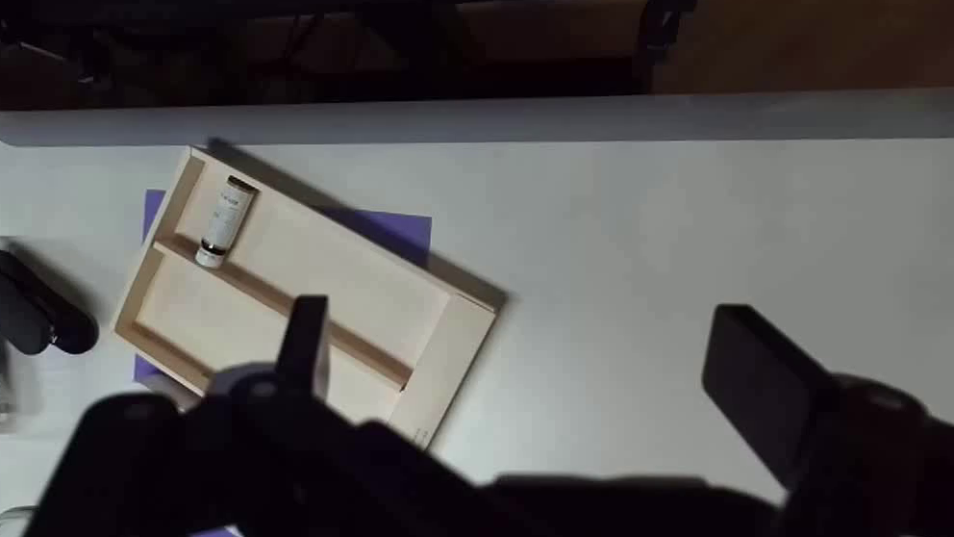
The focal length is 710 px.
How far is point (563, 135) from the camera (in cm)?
53.4
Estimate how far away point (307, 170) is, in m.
0.59
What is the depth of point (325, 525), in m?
0.10
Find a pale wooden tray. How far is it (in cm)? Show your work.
Location: (204, 318)
Endpoints: (146, 242), (449, 403)
Size in the image = √((449 − 146)² + (403 − 242)²) = 343 px
True size ≈ 29.0 cm
Depth = focal length × true size / size in the image = 710 × 29.0 / 343 = 60.0 cm
